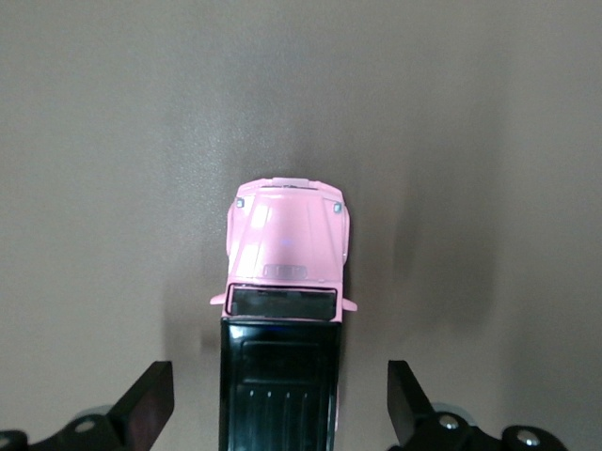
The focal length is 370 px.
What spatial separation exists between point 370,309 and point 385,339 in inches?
0.67

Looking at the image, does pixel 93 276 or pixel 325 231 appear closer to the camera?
pixel 325 231

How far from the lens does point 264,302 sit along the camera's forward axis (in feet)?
0.445

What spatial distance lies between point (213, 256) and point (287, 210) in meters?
0.050

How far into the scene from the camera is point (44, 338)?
0.578ft

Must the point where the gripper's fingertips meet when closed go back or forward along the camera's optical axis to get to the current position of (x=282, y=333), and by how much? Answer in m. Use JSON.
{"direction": "back", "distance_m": 0.033}

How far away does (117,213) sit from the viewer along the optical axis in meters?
0.171

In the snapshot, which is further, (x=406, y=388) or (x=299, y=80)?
(x=299, y=80)

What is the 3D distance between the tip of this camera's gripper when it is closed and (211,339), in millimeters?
38

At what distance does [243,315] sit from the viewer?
0.433 ft

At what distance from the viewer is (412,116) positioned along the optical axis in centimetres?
16.8

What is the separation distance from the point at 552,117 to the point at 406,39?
0.254ft

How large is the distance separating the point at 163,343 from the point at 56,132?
11.1cm

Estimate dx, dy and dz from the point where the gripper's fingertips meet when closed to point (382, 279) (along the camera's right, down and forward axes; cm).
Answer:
(4.8, -3.8, 1.2)

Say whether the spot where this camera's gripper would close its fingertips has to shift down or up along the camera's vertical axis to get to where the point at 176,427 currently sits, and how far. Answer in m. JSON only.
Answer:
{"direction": "down", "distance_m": 0.037}

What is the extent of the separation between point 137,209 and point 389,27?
14.4cm

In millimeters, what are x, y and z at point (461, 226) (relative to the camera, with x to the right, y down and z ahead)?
(75, -1, 173)

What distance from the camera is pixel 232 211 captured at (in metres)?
0.149

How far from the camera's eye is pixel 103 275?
174 millimetres

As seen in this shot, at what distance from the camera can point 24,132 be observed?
167 mm

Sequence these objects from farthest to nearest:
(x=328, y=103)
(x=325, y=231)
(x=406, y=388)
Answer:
(x=328, y=103)
(x=325, y=231)
(x=406, y=388)

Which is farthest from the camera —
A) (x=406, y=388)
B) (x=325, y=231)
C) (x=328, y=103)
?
(x=328, y=103)

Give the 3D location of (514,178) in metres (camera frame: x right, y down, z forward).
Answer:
(0.099, -0.024, 0.171)

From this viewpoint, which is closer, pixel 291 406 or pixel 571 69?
pixel 291 406

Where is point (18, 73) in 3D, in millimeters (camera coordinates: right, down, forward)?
(-130, -71, 164)

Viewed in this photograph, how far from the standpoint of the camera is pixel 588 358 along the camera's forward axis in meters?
0.180

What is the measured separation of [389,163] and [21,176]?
0.566ft
